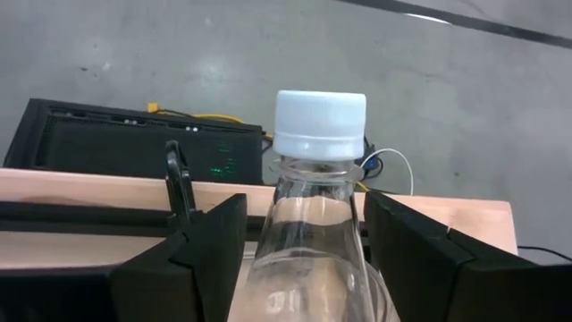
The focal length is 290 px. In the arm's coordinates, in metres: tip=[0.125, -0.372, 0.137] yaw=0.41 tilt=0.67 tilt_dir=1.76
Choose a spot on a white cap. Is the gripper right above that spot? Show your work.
White cap: pixel (326, 132)
Where the gripper would land: (312, 207)
Offset right in the picture ≈ 0.001 m
Offset up in the picture ≈ 0.023 m
Picture right, in the arm's axes = (cos(yaw), sin(yaw)) = (cos(0.41), sin(0.41)) = (0.917, 0.399)
Picture up, in the arm's axes = (-sin(yaw), cos(yaw)) = (-0.399, 0.917)
Move = offset right * picture right + offset up * picture up = 0.001 * (0.917, 0.399) + 0.023 * (-0.399, 0.917) = (-0.008, 0.021) m
Goal = tip + move = (0.125, -0.372) + (-0.008, 0.021) = (0.117, -0.351) m
Length of the move = sqrt((-0.008)^2 + 0.021^2) = 0.022 m
Lined up (within 0.02 m)? 0.022 >= 0.02, so no
